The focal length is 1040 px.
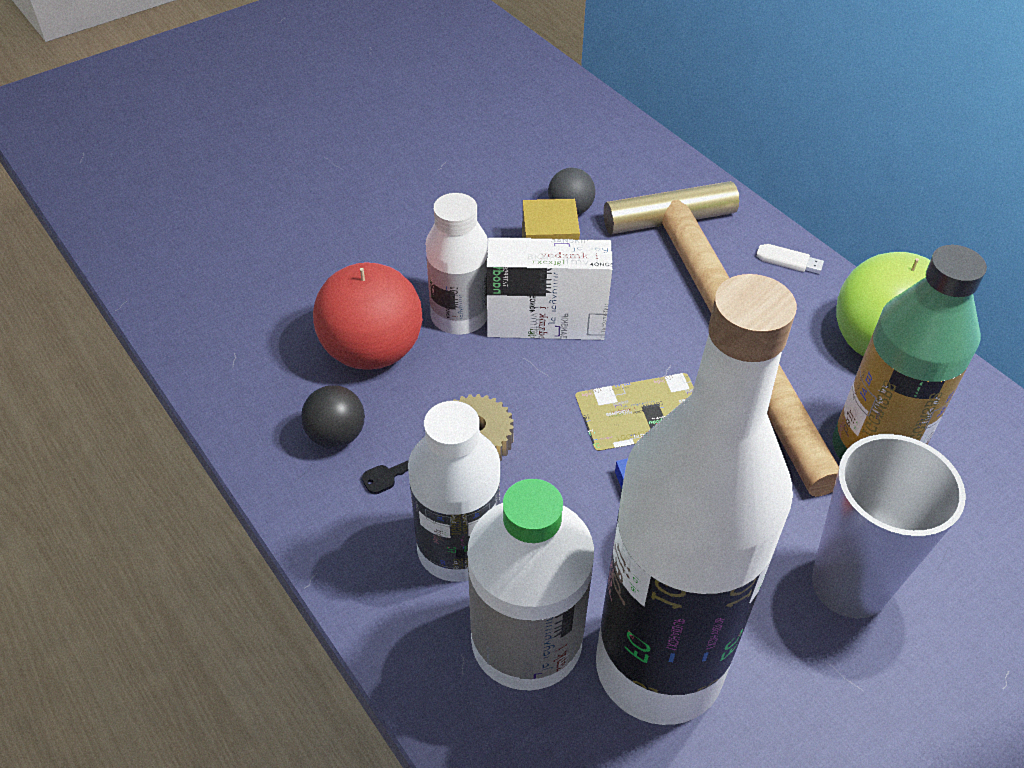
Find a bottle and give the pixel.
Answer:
(457, 266)

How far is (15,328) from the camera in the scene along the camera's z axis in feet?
6.506

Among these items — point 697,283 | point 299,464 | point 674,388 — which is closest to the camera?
point 299,464

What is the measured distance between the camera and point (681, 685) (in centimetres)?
55.2

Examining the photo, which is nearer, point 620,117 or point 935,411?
point 935,411

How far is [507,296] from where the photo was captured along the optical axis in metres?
0.752

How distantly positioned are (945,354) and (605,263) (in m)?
0.235

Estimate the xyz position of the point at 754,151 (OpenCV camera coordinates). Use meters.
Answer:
(0.297, -0.285, 1.271)

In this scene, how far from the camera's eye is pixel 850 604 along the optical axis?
623mm

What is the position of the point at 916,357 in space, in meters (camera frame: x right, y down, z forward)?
(0.239, -0.016, 0.615)

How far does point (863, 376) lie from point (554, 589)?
26.7 centimetres

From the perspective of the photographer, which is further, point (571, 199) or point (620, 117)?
point (620, 117)

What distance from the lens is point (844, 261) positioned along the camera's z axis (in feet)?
2.773

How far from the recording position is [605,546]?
66.8cm

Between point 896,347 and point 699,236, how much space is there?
0.785ft

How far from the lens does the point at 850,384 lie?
759 mm

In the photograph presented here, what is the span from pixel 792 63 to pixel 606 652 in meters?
0.812

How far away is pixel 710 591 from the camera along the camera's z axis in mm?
476
